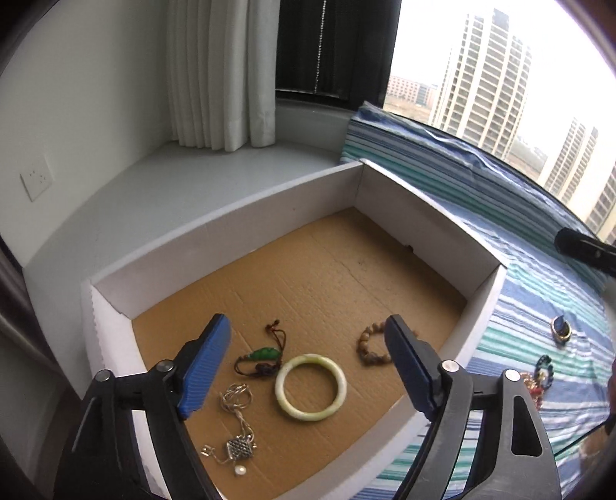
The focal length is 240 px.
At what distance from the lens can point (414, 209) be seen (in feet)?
1.151

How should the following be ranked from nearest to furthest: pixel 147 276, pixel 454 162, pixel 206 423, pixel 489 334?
pixel 206 423, pixel 147 276, pixel 489 334, pixel 454 162

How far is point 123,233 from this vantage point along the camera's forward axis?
37.0cm

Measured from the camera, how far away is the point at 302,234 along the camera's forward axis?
1.271 ft

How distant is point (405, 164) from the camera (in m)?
0.535

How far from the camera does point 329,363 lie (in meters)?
0.247

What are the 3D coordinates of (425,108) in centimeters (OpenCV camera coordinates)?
(36.6, -45.1, 56.0)

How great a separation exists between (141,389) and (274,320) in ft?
0.725

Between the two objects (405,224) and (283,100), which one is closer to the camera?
(405,224)

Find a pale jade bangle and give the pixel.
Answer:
(310, 387)

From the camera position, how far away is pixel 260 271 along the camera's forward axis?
13.12 inches

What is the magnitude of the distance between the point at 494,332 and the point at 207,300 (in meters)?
0.446

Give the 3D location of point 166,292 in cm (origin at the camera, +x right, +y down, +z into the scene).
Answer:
(-18.7, 5.0, 27.6)

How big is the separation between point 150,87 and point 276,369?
2.586ft

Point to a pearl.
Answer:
(240, 470)

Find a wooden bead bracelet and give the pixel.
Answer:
(371, 345)

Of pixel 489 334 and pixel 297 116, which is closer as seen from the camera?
pixel 489 334

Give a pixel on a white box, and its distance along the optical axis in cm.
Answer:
(230,230), 29.2 cm

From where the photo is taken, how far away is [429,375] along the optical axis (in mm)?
67

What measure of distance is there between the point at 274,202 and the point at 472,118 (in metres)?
0.685

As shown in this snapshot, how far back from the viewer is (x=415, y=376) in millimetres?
74
